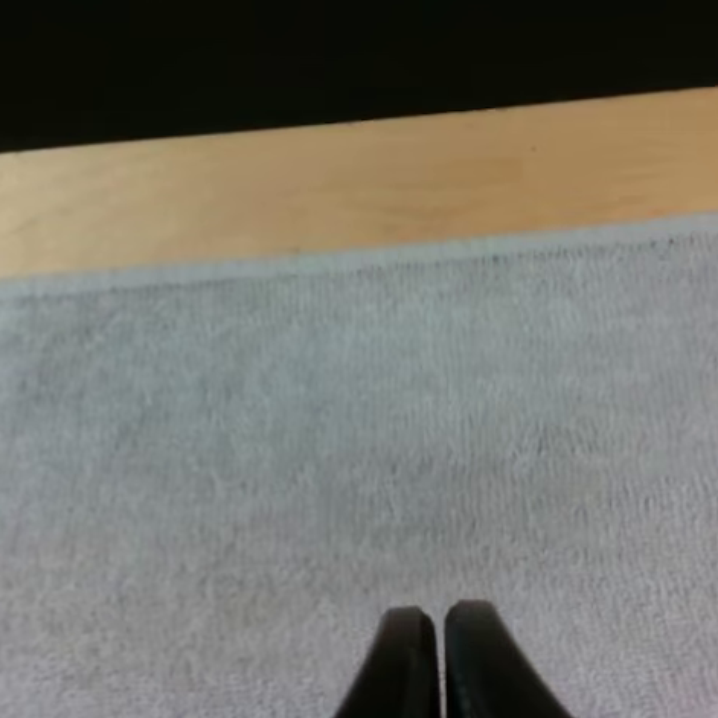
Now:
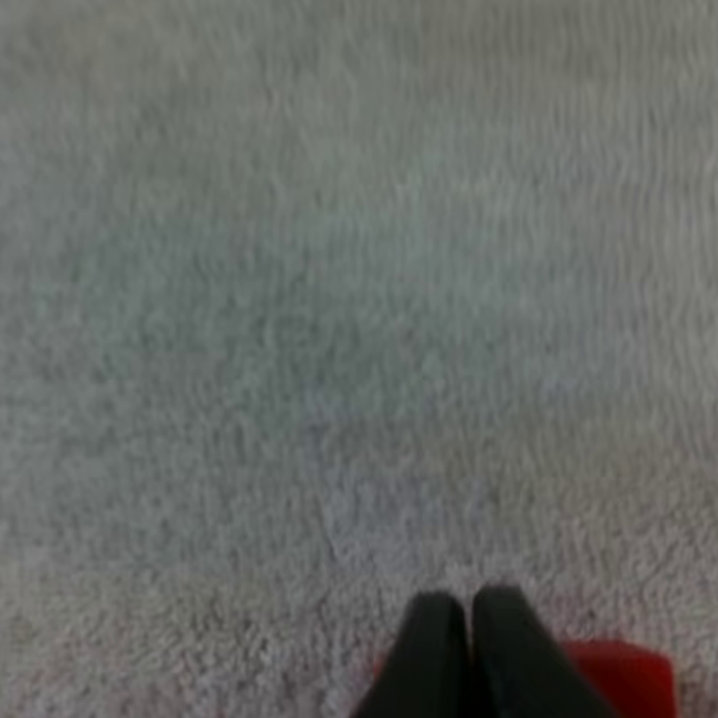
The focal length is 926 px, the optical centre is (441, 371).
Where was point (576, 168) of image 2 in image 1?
[421, 456]
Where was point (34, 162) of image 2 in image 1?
[42, 469]
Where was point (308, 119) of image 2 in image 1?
[236, 429]
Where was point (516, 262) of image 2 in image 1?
[380, 525]
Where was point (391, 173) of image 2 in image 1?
[293, 465]
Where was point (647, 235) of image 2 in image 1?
[469, 502]
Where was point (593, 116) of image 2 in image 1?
[431, 419]
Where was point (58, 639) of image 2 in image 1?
out of view
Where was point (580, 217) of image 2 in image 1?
[423, 490]
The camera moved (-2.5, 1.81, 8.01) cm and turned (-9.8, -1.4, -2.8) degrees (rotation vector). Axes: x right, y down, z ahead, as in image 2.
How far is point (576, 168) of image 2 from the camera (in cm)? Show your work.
Same point in image 1: (421, 456)
Lens distortion: small
Corrected for the turn = (421, 456) rotated by (9.8, 1.4, 2.8) degrees = (443, 297)
Shift in x = 443 - 576 = -133 px
Pixels from centre = 443 - 441 = 2 px
Depth = (focal length * move right - pixels from centre * move ahead) / shift = (926 * (-2.5) - 2 * 8.01) / (-133) = (-2315 - 16.02) / (-133) = -2331.02 / (-133) = 17.5 cm
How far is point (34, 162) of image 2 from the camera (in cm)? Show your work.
Same point in image 1: (42, 469)
Lens distortion: small
Corrected for the turn = (42, 469) rotated by (9.8, 1.4, 2.8) degrees = (69, 291)
Shift in y = 291 - 162 = 129 px
Pixels from centre = 291 - 371 = -80 px
Depth = (focal length * move down - pixels from centre * move ahead) / shift = (926 * 1.81 - (-80) * 8.01) / 129 = (1676.06 - (-640.8)) / 129 = 2316.86 / 129 = 18.0 cm
